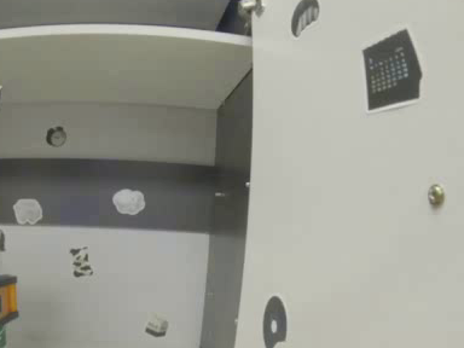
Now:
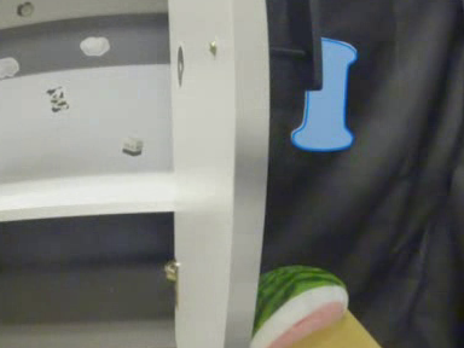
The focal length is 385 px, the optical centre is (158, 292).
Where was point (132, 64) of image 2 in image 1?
[166, 229]
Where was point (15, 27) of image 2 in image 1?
[42, 158]
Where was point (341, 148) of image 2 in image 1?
hidden
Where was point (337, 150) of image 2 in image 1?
hidden
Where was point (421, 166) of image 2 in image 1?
hidden
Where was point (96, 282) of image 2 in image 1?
out of view
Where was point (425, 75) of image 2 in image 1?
hidden
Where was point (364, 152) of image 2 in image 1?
hidden
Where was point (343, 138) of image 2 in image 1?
hidden
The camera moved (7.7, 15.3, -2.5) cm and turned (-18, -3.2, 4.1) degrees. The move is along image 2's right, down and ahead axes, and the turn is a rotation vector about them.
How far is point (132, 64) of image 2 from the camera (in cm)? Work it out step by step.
In image 1: (166, 229)
Lens distortion: too large to triangulate
Depth ~ 54.8 cm
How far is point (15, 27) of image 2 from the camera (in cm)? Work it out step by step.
In image 1: (42, 158)
Lens distortion: too large to triangulate
Depth ~ 48.9 cm
